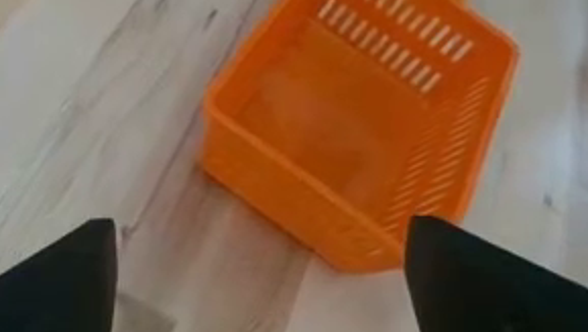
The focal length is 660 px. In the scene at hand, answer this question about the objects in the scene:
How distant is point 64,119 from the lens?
0.920 ft

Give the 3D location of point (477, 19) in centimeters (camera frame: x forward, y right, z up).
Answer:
(34.6, 9.2, 7.5)

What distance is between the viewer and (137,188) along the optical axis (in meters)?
0.28

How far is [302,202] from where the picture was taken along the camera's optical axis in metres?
0.28

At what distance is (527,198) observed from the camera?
1.268 ft

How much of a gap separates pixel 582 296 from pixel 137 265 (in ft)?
0.69

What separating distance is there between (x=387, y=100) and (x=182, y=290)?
16.5 centimetres

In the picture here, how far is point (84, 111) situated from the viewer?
28.7 centimetres

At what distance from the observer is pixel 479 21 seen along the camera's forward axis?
34.6 cm

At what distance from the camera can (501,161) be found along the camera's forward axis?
1.285 feet

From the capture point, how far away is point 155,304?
0.26 metres

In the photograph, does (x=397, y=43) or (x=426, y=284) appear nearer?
(x=426, y=284)

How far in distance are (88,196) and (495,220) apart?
0.22m

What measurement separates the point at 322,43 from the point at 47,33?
15.1 centimetres

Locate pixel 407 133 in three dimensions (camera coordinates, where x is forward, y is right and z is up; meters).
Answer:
(0.367, 0.060, 0.018)

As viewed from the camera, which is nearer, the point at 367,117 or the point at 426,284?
the point at 426,284

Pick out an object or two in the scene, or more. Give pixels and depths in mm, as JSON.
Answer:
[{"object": "basket", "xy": [367, 127], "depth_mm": 357}]

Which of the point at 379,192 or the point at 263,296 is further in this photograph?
the point at 379,192
